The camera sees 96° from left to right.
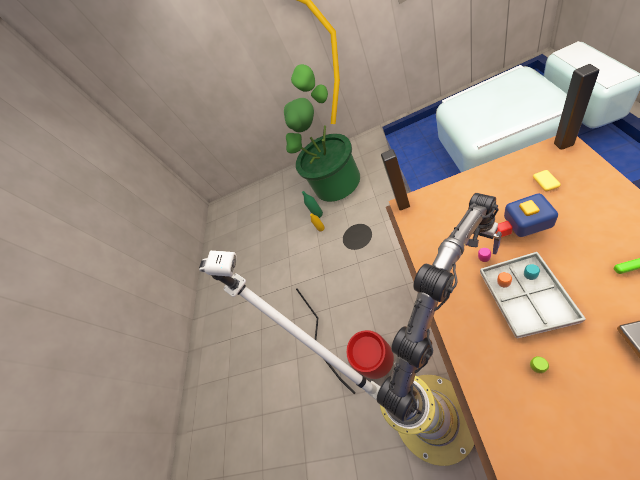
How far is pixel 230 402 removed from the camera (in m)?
2.14

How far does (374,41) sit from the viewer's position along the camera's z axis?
8.145 ft

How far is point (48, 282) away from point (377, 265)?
2141 millimetres

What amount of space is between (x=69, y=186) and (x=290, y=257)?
1.71m

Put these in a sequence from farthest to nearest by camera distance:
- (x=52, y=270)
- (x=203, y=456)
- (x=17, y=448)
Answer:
(x=203, y=456), (x=52, y=270), (x=17, y=448)

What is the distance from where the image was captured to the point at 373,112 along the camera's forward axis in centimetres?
299.5

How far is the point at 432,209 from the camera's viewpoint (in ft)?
4.49

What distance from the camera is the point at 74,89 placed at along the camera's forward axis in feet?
7.90

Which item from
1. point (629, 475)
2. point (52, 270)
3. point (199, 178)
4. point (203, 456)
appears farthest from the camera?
point (199, 178)

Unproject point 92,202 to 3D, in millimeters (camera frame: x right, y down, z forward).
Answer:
(-1725, -284, 2206)

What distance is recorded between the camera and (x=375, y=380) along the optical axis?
1.82 metres

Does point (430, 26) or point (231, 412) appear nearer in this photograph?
point (231, 412)

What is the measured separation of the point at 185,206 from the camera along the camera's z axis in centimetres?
321.2

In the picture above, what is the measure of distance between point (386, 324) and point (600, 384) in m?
1.20

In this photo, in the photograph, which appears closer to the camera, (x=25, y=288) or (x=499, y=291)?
(x=499, y=291)

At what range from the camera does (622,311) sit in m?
0.90

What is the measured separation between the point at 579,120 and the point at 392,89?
1.98m

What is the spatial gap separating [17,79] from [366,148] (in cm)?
275.9

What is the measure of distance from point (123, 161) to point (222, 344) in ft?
6.10

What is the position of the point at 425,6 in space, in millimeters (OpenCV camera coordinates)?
(847, -1874, 2334)

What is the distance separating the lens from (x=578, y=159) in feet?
3.98

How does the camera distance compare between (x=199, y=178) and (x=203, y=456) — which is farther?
(x=199, y=178)

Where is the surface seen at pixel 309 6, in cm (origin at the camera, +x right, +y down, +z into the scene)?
(-7.8, -173.0, 215.5)
